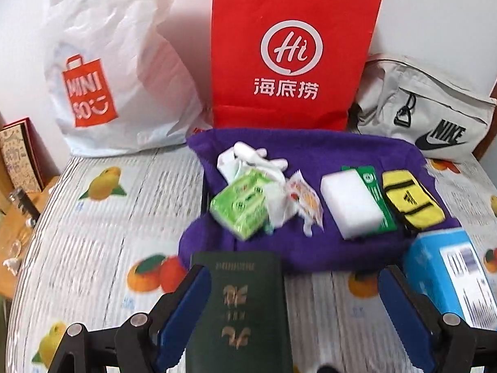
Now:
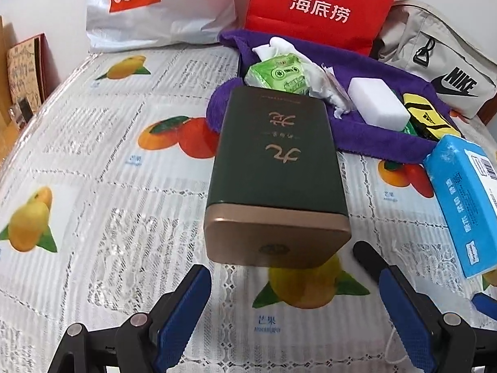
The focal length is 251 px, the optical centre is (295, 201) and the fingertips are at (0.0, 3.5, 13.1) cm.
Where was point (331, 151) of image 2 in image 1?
[280, 322]
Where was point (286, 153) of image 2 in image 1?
[238, 335]
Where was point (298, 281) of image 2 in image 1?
out of view
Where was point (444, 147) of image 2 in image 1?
[418, 251]
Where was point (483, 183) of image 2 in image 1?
[456, 287]
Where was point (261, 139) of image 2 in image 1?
[217, 323]
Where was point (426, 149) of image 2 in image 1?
[401, 249]
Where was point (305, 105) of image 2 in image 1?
[258, 268]
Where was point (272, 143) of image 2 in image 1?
[227, 325]
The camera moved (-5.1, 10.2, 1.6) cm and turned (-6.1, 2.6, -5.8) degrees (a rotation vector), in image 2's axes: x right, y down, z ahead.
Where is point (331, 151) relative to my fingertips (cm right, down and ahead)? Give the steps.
Match in image 1: (280, 322)
Lens distortion: too large to triangulate
Depth: about 16.0 cm
Right of the camera = (x - centre x) * depth / focal length = (331 - 295) * 16.0 / 251 = 2.3 cm
Down from the camera = (y - centre y) * depth / focal length = (151 - 201) * 16.0 / 251 = -3.2 cm
Offset = (right, down, depth) - fingertips = (2.3, -3.2, 16.0) - (0.0, 3.5, 13.1) = (2.3, -6.7, 2.9) cm
If I closed now, would that point be between the fingertips? no
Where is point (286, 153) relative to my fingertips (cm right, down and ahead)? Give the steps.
Match in image 1: (238, 335)
Lens distortion: too large to triangulate
Depth: about 14.7 cm
Right of the camera = (x - centre x) * depth / focal length = (286 - 295) * 14.7 / 251 = -0.5 cm
Down from the camera = (y - centre y) * depth / focal length = (153 - 201) * 14.7 / 251 = -2.8 cm
Offset = (right, down, depth) - fingertips = (-0.5, -2.8, 14.7) - (0.0, 3.5, 13.1) = (-0.5, -6.3, 1.6) cm
If I closed now, would that point be between the fingertips? no
